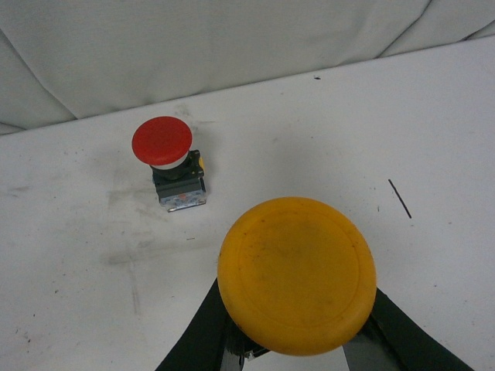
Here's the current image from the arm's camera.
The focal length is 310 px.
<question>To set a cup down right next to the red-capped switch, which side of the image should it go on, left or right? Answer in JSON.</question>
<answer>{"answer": "left"}</answer>
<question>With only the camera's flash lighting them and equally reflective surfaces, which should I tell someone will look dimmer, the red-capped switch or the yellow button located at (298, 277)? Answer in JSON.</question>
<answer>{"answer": "the red-capped switch"}</answer>
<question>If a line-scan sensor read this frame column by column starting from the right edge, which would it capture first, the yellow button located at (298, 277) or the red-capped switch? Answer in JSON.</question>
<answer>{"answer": "the yellow button"}</answer>
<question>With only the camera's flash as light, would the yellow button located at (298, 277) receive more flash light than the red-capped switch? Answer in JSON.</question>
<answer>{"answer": "yes"}</answer>
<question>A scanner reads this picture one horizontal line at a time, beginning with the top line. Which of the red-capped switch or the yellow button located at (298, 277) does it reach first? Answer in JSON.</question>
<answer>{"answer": "the red-capped switch"}</answer>
